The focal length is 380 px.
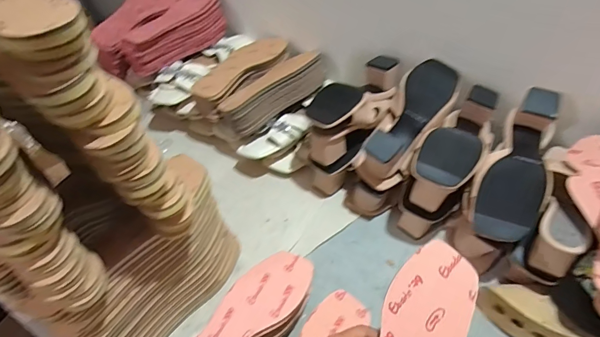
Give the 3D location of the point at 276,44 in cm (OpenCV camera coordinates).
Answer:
(-5.2, -27.3, 82.5)

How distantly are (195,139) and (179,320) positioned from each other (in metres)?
0.413

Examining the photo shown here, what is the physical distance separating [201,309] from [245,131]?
1.059ft

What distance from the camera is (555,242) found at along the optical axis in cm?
48.6

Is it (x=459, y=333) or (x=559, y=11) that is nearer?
(x=459, y=333)

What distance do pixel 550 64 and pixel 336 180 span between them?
19.67 inches

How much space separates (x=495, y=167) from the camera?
56.8 cm

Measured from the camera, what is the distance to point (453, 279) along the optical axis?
0.400m

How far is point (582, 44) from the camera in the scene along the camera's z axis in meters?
0.746

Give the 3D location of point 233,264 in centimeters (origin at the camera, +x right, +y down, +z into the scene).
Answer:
(-10.9, 15.7, 61.6)

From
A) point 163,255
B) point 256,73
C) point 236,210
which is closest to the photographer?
point 163,255

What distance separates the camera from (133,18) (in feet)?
2.692

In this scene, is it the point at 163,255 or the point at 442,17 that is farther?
the point at 442,17

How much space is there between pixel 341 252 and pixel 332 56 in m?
0.433

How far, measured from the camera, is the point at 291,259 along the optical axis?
540 mm

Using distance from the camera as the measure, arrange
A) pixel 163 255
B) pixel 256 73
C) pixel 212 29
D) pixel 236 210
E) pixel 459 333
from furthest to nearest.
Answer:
pixel 212 29, pixel 256 73, pixel 236 210, pixel 163 255, pixel 459 333

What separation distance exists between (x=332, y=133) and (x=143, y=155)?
0.359 meters

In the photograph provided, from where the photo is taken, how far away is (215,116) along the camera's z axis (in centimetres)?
73.9

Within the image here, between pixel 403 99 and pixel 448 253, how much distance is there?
12.04 inches

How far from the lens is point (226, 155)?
81.4 cm

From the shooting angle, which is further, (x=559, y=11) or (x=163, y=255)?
(x=559, y=11)

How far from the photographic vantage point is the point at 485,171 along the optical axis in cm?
54.9

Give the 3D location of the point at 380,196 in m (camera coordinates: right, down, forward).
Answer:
(0.133, 0.047, 0.626)
